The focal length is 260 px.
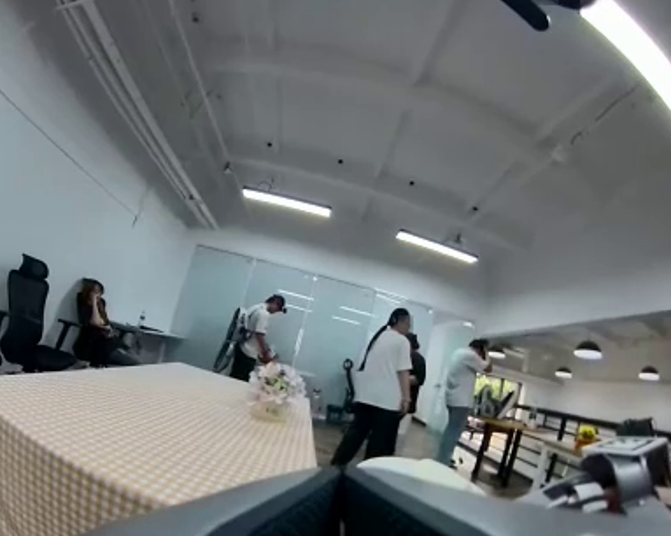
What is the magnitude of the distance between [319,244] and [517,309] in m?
3.60

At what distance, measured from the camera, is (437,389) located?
4.43m

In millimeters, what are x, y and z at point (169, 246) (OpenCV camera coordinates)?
(-2561, -439, 3801)

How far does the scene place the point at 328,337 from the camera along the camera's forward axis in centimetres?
416.1

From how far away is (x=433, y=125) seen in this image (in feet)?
9.59

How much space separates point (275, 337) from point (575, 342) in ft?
18.77

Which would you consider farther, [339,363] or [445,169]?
[339,363]

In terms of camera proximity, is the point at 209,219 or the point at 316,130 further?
the point at 209,219

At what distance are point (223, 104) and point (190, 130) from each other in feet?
1.83

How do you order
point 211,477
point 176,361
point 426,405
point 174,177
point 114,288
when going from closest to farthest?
point 211,477, point 114,288, point 174,177, point 176,361, point 426,405

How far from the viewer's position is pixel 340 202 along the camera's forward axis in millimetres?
4567

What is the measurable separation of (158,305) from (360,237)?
11.553 feet

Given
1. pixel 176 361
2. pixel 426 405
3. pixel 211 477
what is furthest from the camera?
pixel 426 405

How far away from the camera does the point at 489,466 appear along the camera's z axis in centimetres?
263.3

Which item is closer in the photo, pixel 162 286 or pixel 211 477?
pixel 211 477

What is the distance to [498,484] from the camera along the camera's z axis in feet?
6.69

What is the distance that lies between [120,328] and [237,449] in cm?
301.9

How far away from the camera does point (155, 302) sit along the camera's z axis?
3.50 metres

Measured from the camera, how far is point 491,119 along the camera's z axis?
2.58 m

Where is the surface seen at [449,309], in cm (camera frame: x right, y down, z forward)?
(211.9, 70.2, 466.9)

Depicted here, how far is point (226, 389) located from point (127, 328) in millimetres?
2428

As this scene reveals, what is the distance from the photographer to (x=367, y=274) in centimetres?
463.1

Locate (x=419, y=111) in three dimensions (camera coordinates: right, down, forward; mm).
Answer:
(905, -1769, 2813)
